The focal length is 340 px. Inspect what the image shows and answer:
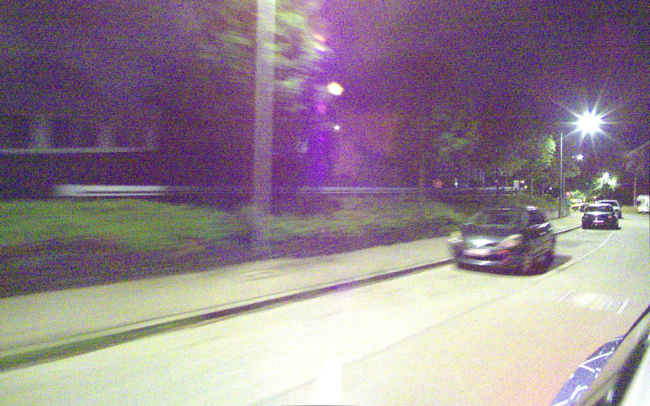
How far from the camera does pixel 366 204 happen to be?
1503 cm

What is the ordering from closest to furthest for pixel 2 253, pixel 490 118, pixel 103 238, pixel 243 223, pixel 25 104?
pixel 2 253 < pixel 103 238 < pixel 243 223 < pixel 25 104 < pixel 490 118

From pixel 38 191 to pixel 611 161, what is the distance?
9528 cm

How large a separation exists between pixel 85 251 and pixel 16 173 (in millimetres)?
12354

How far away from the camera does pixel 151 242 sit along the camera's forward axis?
7425 mm

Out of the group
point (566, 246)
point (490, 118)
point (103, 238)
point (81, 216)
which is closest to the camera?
point (103, 238)

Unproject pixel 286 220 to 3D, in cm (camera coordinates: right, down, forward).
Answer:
(-107, 63, 1046)

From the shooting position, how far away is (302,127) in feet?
41.0

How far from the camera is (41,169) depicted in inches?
609

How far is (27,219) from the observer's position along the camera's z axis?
6.81m

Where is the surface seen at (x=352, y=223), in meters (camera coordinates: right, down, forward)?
(1.09, 0.82, 11.59)

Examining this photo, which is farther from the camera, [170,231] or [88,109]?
[88,109]

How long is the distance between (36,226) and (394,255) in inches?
315

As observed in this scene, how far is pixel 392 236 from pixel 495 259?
4676 millimetres

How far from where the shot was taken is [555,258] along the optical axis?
916cm

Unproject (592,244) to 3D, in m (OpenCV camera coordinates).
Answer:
(9.86, 1.59, 12.20)

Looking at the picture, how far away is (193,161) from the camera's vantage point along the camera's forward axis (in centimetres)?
1933

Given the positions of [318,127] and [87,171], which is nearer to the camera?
[318,127]

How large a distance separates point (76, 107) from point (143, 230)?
1250 centimetres

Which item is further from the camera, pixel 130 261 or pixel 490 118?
pixel 490 118

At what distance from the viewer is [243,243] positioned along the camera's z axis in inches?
337

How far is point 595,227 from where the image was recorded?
20.5 metres

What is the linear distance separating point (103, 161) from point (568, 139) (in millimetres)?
43124
